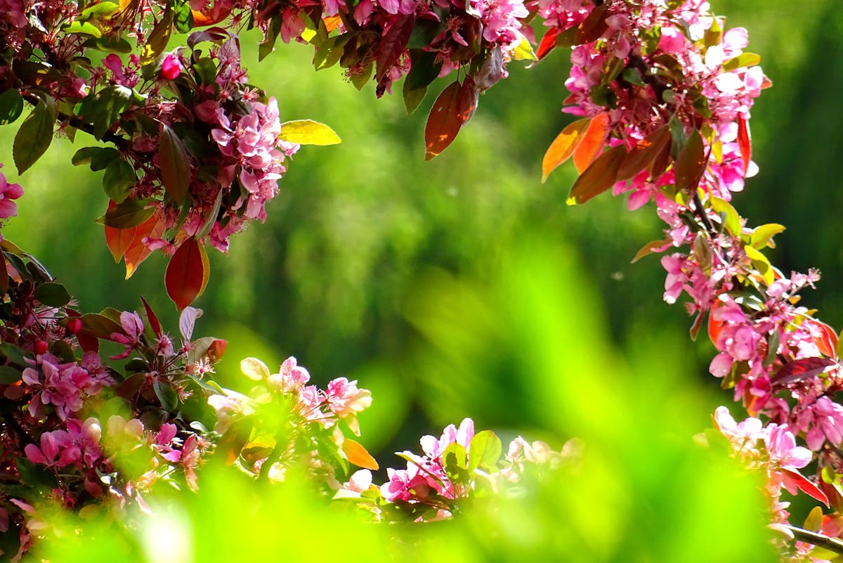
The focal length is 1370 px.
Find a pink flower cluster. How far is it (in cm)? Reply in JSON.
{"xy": [63, 384], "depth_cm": 97.6}
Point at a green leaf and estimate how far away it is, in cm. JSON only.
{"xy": [173, 165], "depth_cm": 91.8}
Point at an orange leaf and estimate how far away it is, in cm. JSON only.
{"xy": [449, 115], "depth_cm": 102.4}
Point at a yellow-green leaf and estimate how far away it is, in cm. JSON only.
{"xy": [308, 133], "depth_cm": 104.5}
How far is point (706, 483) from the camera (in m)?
0.468
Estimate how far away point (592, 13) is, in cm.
102.1
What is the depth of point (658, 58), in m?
1.057
